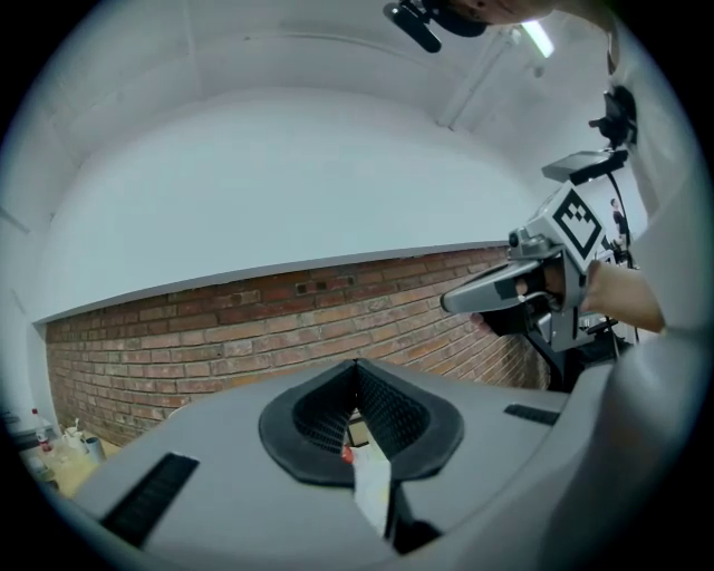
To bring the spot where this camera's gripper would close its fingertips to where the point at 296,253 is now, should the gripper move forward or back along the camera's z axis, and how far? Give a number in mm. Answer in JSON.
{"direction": "forward", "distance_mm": 340}

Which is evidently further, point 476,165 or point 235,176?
point 476,165

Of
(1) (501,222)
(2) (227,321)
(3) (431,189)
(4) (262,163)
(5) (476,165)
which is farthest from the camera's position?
(5) (476,165)

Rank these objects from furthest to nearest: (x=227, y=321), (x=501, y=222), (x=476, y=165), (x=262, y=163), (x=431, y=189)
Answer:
(x=476, y=165) > (x=501, y=222) > (x=431, y=189) > (x=262, y=163) > (x=227, y=321)

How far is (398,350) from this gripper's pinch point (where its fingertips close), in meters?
0.52

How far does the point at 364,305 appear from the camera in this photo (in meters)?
0.60

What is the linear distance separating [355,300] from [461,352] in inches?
21.48

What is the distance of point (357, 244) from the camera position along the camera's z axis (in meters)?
0.53

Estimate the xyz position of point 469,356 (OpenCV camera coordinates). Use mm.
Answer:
(510, 337, 679)

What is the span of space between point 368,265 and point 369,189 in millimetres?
327

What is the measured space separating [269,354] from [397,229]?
61.0 centimetres

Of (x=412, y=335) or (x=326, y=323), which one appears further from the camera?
(x=412, y=335)

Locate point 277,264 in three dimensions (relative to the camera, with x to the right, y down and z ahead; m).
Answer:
(-0.226, -0.055, 0.429)

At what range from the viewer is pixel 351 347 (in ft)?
1.75

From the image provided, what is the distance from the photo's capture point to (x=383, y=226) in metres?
0.59

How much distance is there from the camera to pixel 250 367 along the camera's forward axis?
41.4 cm

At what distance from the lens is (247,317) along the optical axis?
45.7 cm

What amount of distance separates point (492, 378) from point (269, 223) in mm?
1208

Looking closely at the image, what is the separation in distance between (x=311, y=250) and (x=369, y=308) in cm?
28.5

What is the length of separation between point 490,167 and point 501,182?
0.24 m

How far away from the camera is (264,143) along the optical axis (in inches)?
22.61

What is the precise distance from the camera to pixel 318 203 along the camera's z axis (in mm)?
536

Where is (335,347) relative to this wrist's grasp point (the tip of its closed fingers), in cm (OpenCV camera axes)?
(-8.9, 14.7, 40.6)

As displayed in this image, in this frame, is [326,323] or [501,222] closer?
[326,323]

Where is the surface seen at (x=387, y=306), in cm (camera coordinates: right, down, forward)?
(10.2, 8.0, 62.8)

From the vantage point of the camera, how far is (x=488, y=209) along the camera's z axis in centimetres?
103.3

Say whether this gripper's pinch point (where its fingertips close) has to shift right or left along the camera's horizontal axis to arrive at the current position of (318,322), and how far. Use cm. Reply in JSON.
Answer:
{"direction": "left", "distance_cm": 14.3}
